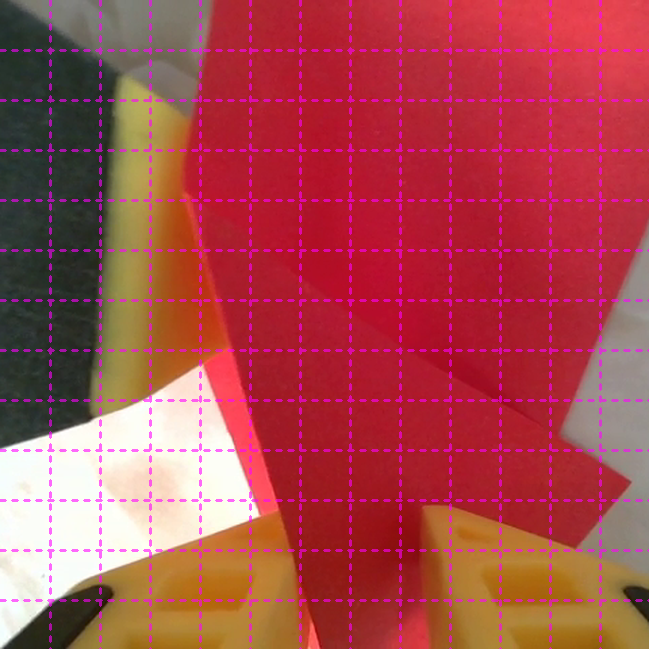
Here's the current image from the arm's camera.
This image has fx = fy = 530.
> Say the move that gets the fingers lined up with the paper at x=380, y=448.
0.1 cm to the right and 2.3 cm up, then it's aligned.
